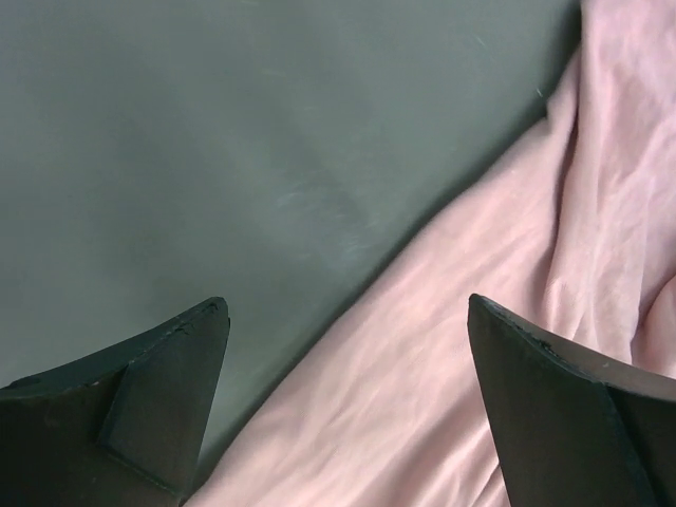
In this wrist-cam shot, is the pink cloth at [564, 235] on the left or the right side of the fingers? Right.
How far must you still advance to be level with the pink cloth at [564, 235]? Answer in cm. 6.4 centimeters.
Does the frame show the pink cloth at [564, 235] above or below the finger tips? Above.
